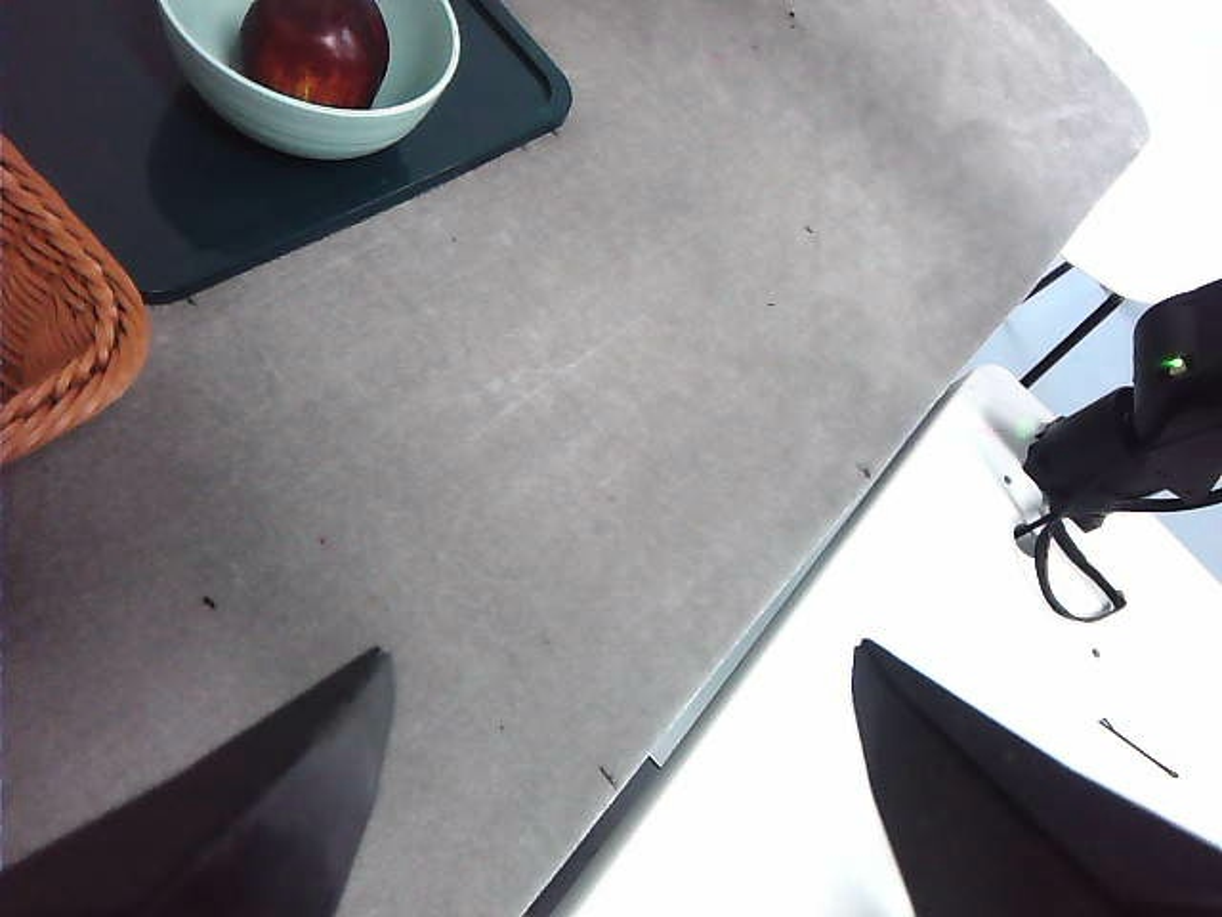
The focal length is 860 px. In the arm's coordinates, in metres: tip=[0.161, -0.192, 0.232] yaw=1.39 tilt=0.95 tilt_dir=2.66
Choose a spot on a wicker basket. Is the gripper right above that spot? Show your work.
Wicker basket: pixel (73, 316)
Going straight down, the gripper lands at: (390, 851)
Offset right in the image ≈ -0.127 m
Offset up in the image ≈ 0.142 m
Image right, in the arm's axes = (cos(yaw), sin(yaw)) = (cos(1.39), sin(1.39)) = (0.180, 0.984)
Image up, in the arm's axes = (-sin(yaw), cos(yaw)) = (-0.984, 0.180)
Move = offset right × image right + offset up × image up = -0.127 × (0.180, 0.984) + 0.142 × (-0.984, 0.180) = (-0.163, -0.099) m
Goal = tip + move = (0.161, -0.192) + (-0.163, -0.099) = (-0.002, -0.291) m
Distance to move = √((-0.163)² + (-0.099)²) = 0.191 m
Lined up (within 0.02 m)? 0.191 ≥ 0.02, so no
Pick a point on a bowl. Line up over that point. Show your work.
Bowl: pixel (312, 125)
Going straight down, the gripper lands at: (390, 851)
Offset right in the image ≈ -0.074 m
Offset up in the image ≈ 0.257 m
Image right, in the arm's axes = (cos(yaw), sin(yaw)) = (cos(1.39), sin(1.39)) = (0.180, 0.984)
Image up, in the arm's axes = (-sin(yaw), cos(yaw)) = (-0.984, 0.180)
Move = offset right × image right + offset up × image up = -0.074 × (0.180, 0.984) + 0.257 × (-0.984, 0.180) = (-0.266, -0.027) m
Goal = tip + move = (0.161, -0.192) + (-0.266, -0.027) = (-0.105, -0.219) m
Distance to move = √((-0.266)² + (-0.027)²) = 0.267 m
Lined up before moving (within 0.02 m)? 0.267 ≥ 0.02, so no
